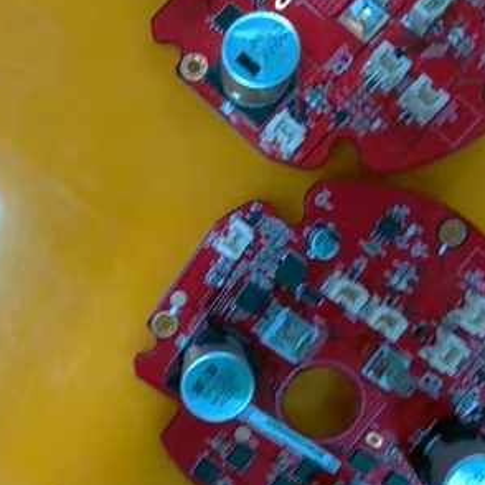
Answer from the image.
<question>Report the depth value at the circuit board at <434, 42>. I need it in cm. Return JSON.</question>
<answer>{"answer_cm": 14}</answer>
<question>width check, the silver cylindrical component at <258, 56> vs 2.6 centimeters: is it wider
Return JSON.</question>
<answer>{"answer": false}</answer>
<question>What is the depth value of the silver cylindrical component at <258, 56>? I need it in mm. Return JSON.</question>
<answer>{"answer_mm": 130}</answer>
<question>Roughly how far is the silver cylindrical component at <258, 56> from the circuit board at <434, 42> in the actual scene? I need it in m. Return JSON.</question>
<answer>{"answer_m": 0.05}</answer>
